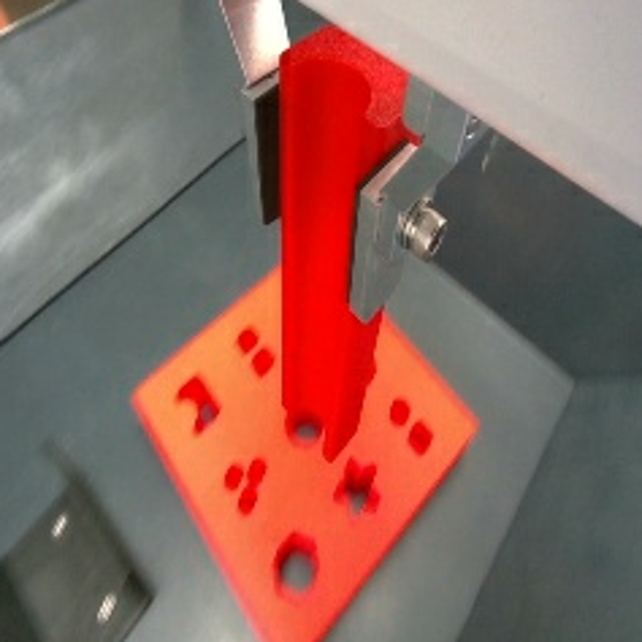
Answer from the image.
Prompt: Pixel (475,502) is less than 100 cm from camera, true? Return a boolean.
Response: true

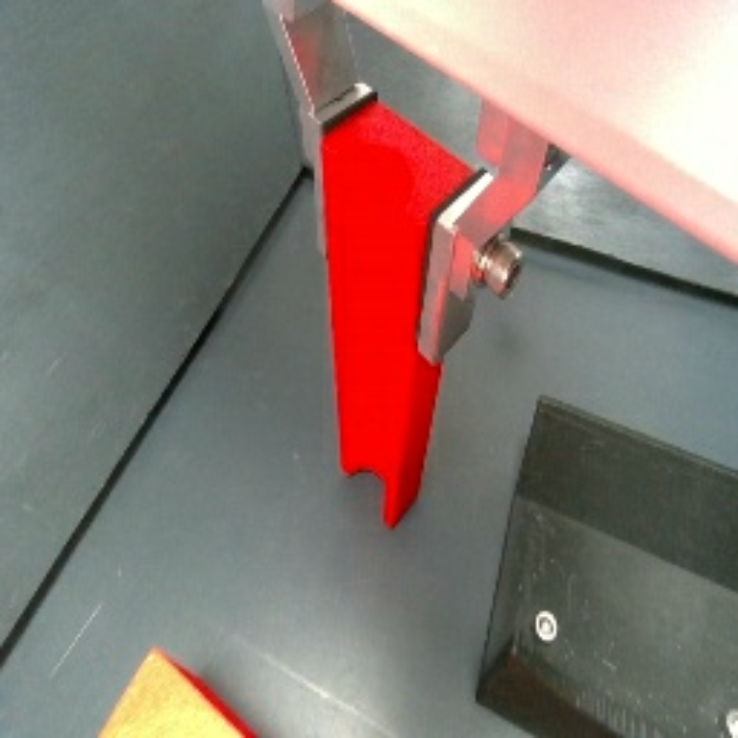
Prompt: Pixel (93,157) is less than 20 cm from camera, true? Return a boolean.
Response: false

